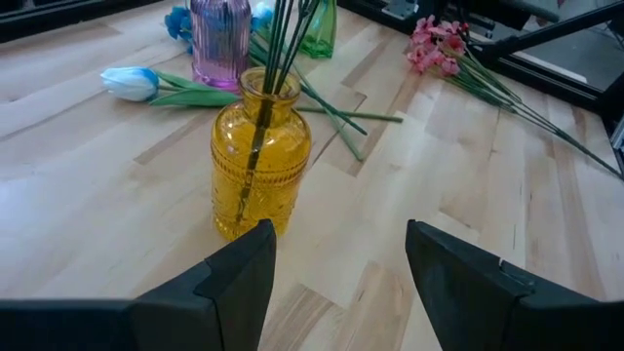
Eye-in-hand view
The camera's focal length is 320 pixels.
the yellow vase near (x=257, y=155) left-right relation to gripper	Left.
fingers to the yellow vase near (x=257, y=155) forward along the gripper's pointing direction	8.5 centimetres.
